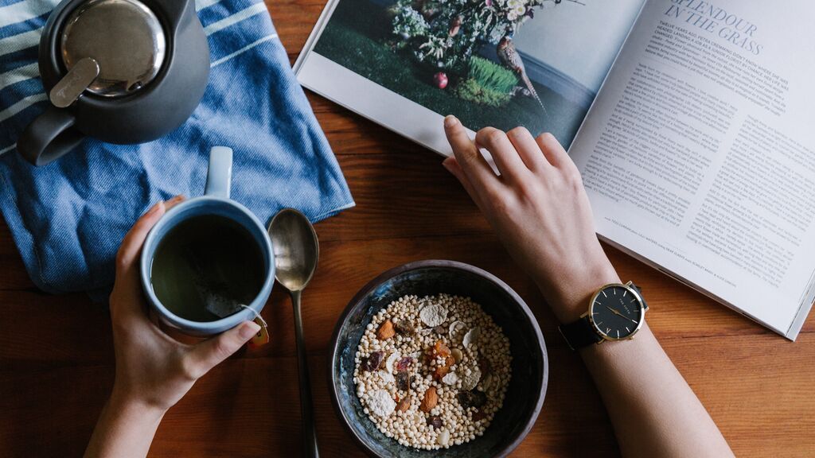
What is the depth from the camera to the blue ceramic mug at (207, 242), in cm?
58.0
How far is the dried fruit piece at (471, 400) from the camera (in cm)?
68.4
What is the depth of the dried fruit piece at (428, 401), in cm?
67.9
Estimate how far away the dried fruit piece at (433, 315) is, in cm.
69.3
